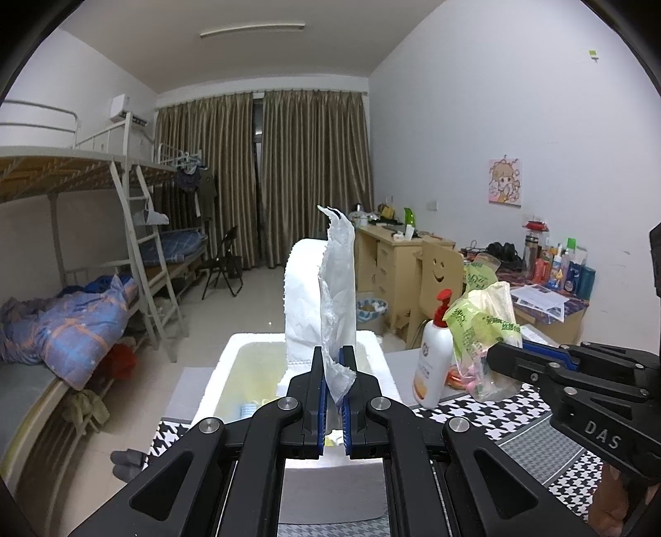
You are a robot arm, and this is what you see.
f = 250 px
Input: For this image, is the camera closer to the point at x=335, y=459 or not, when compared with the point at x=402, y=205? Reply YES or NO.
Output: YES
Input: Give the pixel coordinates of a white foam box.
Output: x=223, y=372
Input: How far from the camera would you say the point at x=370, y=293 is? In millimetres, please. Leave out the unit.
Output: 2785
